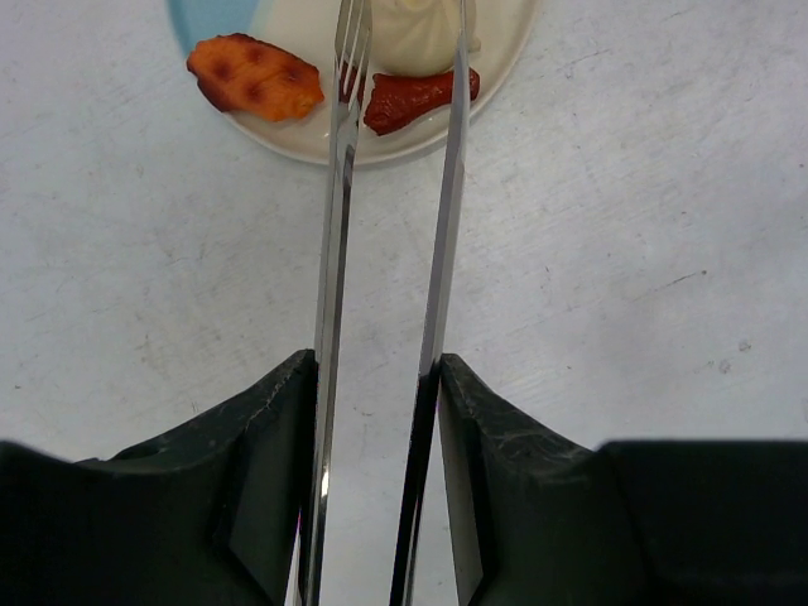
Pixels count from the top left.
Q: In image terms, which way, left or right, should the gripper shift to go from the food near (243, 72) over to the white dumpling near (417, 32)?
A: Right.
Q: Turn this picture upside down. Is the white dumpling near (417, 32) then on the left or right of the food near (243, 72)?
A: Left.
